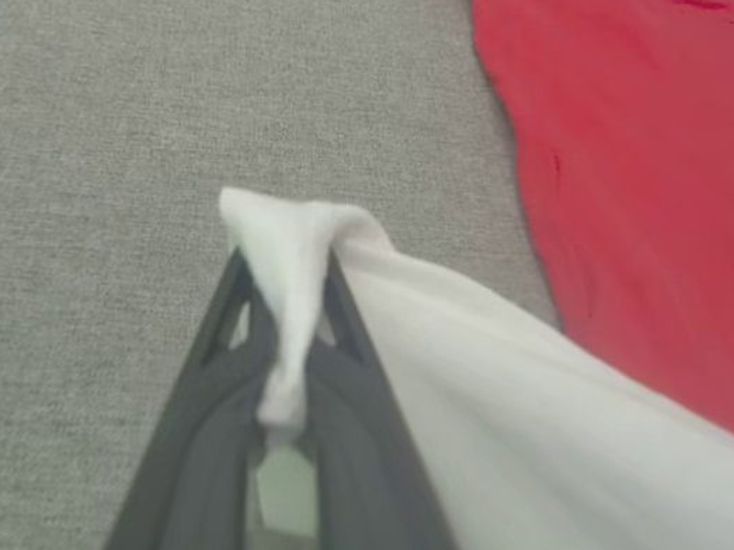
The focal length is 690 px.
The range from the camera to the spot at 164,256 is 6.8 inches.
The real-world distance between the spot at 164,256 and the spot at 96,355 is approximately 1.3 inches.
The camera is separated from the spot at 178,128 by 8.1 inches.
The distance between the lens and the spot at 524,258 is 7.8 inches.
